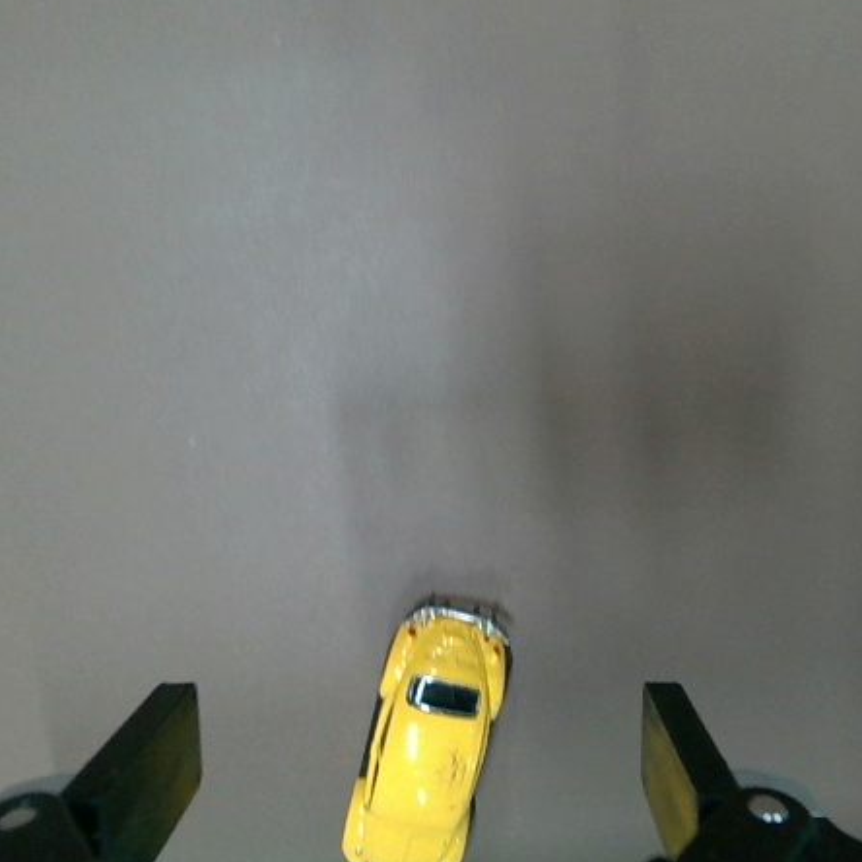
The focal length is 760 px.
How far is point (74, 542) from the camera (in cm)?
28.5
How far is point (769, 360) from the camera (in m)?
0.279
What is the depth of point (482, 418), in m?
0.281
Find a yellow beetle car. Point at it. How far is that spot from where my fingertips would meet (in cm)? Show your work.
Where the fingertips would meet: pixel (422, 696), depth ≈ 16.4 cm
Yellow beetle car: pixel (449, 661), depth ≈ 26.9 cm
Forward = object depth - fingertip depth = 26.9 - 16.4 = 10.5 cm
Right of the fingertips ≈ 0.3 cm
Down from the fingertips ≈ 2.7 cm
Total distance = sqrt(forward^2 + right^2 + down^2) = sqrt(10.5^2 + 0.3^2 + 2.7^2) = 10.8 cm
